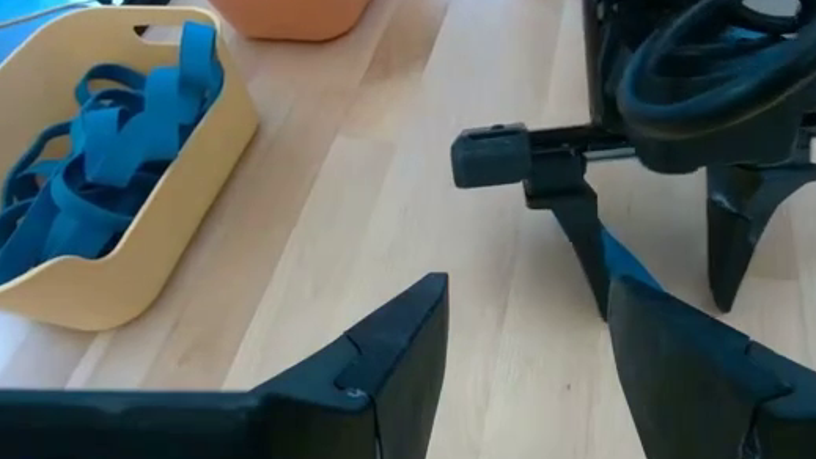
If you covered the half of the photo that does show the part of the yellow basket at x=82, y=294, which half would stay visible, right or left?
right

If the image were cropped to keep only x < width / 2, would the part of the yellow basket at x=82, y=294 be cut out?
no

